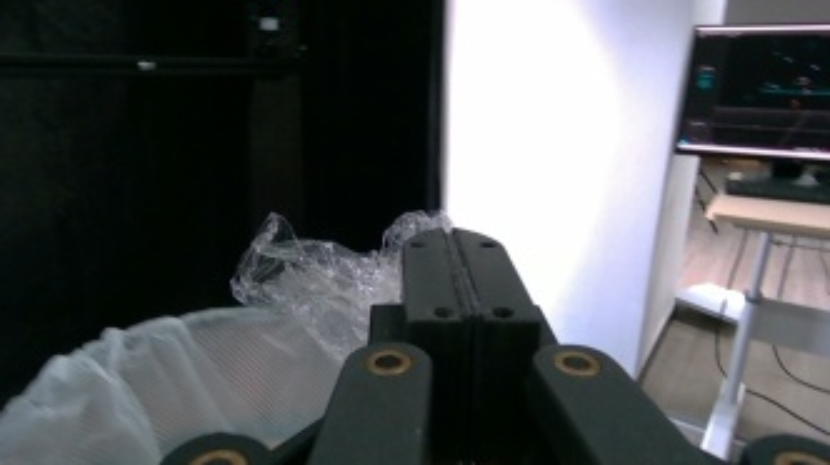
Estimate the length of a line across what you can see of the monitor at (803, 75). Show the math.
Real size ≈ 34.1 cm
Endpoints: (803, 26), (803, 161)
Size in the image = 161 - 26 = 135 px
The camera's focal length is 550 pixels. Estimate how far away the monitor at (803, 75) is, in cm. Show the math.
Depth = focal length × real size / size in the image = 550 × 34.1 / 135 = 138.9 cm
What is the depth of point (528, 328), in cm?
7.9
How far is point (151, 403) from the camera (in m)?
0.32
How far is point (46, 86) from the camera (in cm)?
106.5
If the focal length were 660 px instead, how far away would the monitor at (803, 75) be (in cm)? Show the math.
Depth = focal length × real size / size in the image = 660 × 34.1 / 135 = 166.7 cm
